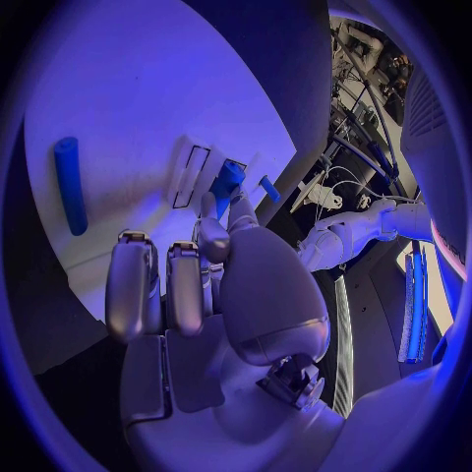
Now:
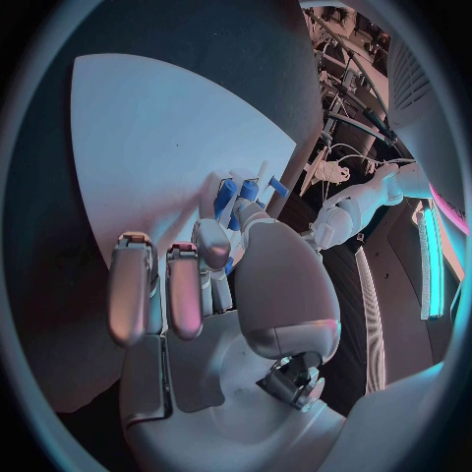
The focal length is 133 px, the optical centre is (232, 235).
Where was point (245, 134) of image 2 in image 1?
[238, 105]
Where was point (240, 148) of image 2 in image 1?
[229, 121]
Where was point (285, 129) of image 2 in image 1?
[288, 127]
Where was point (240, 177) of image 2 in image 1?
[222, 154]
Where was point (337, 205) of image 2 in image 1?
[330, 228]
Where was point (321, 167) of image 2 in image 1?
[315, 190]
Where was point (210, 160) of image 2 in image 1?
[187, 119]
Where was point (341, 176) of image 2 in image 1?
[334, 203]
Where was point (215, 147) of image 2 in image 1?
[196, 103]
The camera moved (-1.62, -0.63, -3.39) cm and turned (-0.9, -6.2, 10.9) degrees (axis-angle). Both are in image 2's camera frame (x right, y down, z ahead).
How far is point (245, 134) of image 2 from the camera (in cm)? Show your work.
Same point in image 1: (238, 105)
Lens distortion: too large to triangulate
Estimated depth ~ 12.9 cm
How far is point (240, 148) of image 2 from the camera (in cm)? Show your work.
Same point in image 1: (229, 121)
Lens distortion: too large to triangulate
Estimated depth ~ 13.7 cm
